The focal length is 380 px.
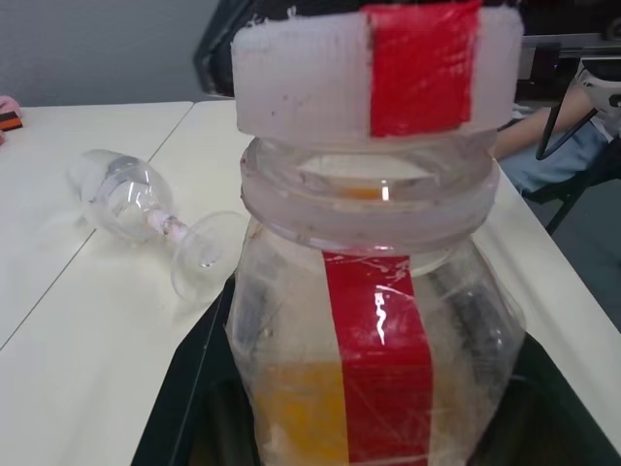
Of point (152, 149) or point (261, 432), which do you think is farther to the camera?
point (152, 149)

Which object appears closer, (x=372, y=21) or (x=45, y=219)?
(x=372, y=21)

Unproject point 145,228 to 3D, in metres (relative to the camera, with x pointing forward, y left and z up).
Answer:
(0.304, 0.134, 0.005)

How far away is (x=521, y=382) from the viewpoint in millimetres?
62

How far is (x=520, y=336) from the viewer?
0.068 meters

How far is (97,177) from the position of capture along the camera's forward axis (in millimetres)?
297

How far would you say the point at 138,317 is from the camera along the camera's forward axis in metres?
0.267

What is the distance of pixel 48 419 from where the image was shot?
0.212 m

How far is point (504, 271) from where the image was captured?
28.7 cm

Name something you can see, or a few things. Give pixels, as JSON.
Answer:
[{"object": "bottle", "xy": [369, 321]}, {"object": "wine glass", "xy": [147, 208]}]

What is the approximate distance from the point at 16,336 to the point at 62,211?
0.523 feet

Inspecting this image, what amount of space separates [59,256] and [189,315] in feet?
0.491

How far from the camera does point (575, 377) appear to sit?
21.7 cm

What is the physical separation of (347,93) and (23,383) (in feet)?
0.900

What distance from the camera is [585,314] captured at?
0.254 m

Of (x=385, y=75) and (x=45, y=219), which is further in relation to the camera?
(x=45, y=219)

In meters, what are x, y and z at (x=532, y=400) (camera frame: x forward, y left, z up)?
(0.061, -0.035, -0.027)

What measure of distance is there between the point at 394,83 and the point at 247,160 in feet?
0.092
